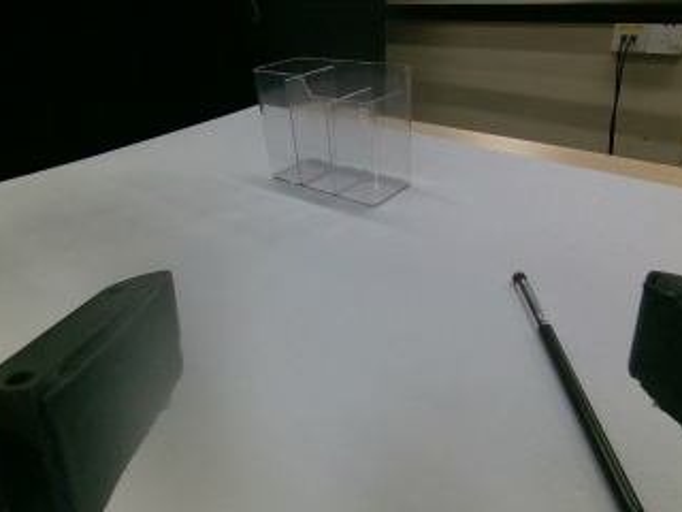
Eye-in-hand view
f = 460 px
Of the two, the surface at (52, 135) and the surface at (271, 188), the farther is the surface at (52, 135).
Taking depth into account, the surface at (448, 118) and the surface at (52, 135) are 49 inches apart.
Seen from the camera, the surface at (448, 118) lies at a depth of 65 inches.
The camera is separated from the surface at (69, 329) by 3 inches.
From the surface at (593, 372) to the surface at (271, 188) it is 12 inches.
